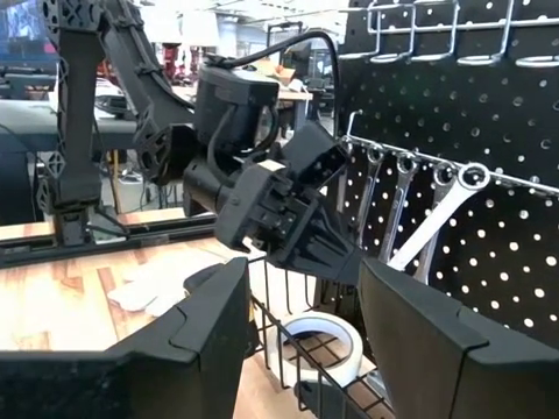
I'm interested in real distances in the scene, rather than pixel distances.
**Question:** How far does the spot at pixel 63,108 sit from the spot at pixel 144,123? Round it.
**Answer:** About 9 inches apart.

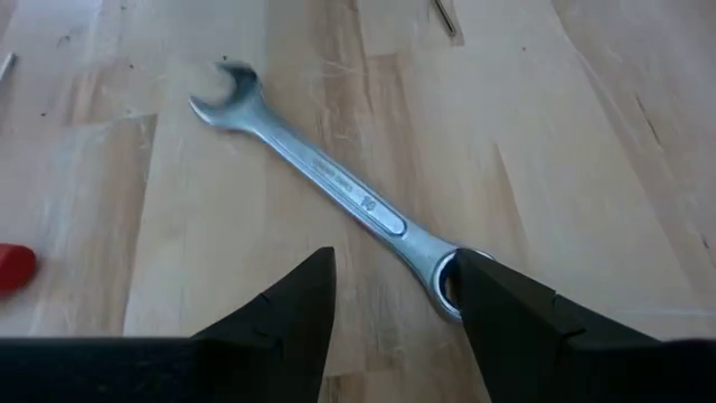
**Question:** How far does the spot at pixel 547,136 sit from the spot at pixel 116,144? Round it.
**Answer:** About 6 inches apart.

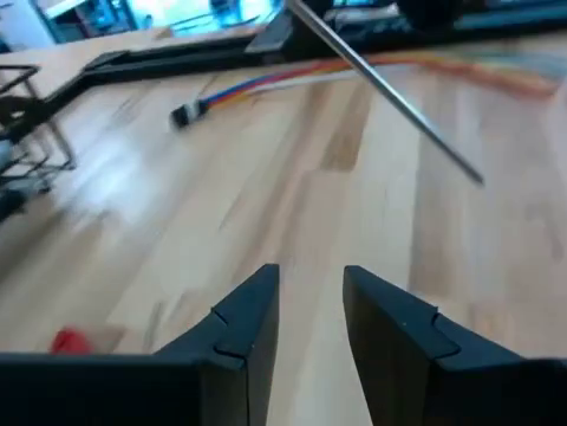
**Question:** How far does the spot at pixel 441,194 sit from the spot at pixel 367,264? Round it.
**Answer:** About 3 inches apart.

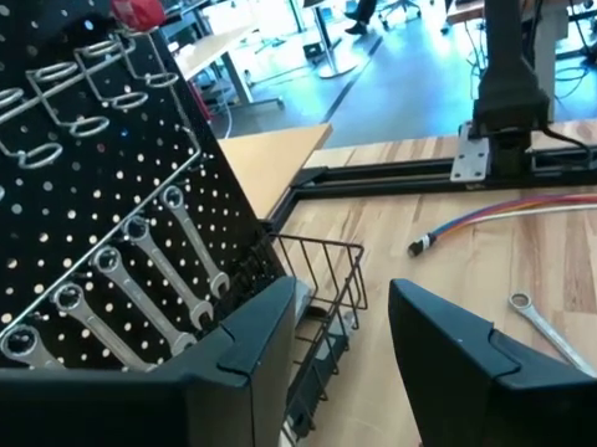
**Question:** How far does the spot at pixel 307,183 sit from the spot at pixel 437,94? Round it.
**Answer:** About 95 inches apart.

